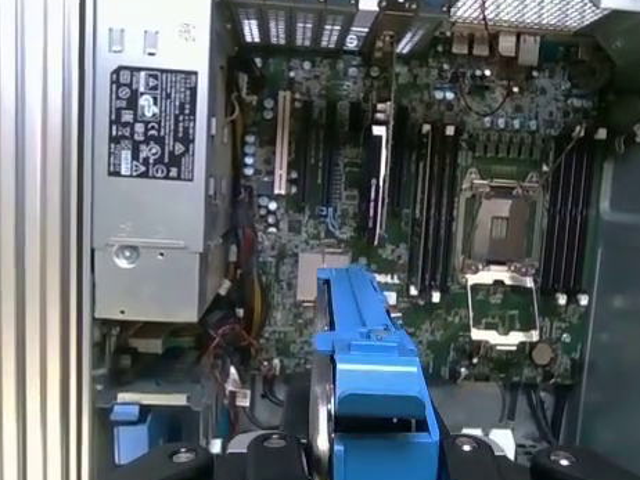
Pixel <554, 357> lies at a distance from the blue plastic carrier at <376, 397> of about 0.451 m.
Seen from the camera, the blue plastic carrier at <376, 397> lies at a depth of 0.110 m.
Pixel <421, 284> sits 0.483 m from the camera.
Pixel <427, 439> lies at roughly 0.111 m from the camera.
The distance from the camera to pixel <554, 357> is 0.504 m.
The depth of pixel <236, 127> is 0.455 m.
Looking through the camera, pixel <471, 68> is about 0.473 m away.
